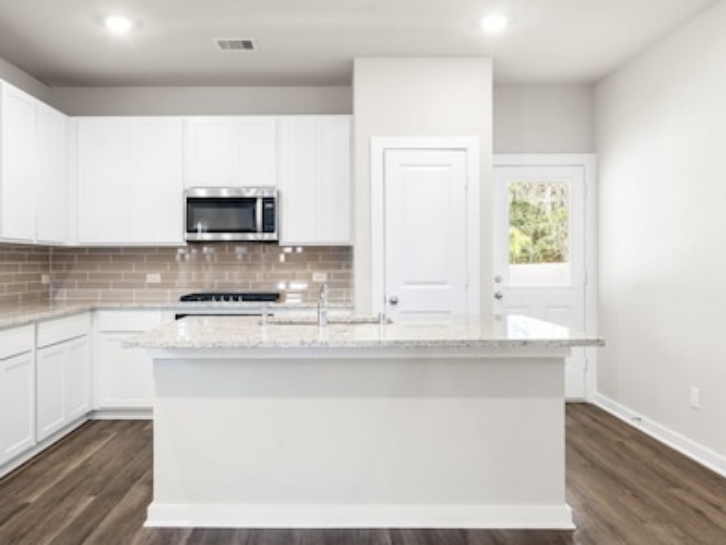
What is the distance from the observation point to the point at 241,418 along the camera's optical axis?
2.79 metres

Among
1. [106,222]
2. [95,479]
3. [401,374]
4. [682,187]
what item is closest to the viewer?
[401,374]

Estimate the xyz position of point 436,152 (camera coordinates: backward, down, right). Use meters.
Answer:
(-4.48, -0.90, 0.55)

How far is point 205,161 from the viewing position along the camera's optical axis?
15.8ft

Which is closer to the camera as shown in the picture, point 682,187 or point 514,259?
point 682,187

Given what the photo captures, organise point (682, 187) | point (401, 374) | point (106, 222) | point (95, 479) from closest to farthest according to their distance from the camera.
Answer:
point (401, 374) → point (95, 479) → point (682, 187) → point (106, 222)

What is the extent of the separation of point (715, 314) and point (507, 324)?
153 centimetres

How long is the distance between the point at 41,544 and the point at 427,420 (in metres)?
1.84

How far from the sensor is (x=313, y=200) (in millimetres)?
4859

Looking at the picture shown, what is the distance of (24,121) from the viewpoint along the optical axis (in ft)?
13.2

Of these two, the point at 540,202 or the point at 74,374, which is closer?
the point at 74,374

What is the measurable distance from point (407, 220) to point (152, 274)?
231 centimetres

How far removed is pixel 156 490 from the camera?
9.14 feet

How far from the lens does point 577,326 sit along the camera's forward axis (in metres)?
5.33

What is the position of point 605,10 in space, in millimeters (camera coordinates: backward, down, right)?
(-3734, -1619, 1483)

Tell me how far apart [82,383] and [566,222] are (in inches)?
167

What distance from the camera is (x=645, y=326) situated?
14.9ft

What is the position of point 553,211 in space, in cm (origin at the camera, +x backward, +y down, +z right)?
(-533, -54, 167)

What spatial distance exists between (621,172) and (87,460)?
450 centimetres

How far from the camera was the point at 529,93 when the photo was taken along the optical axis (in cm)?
533

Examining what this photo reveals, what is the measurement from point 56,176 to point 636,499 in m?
4.53

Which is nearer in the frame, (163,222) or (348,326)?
(348,326)

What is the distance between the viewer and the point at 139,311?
463 centimetres
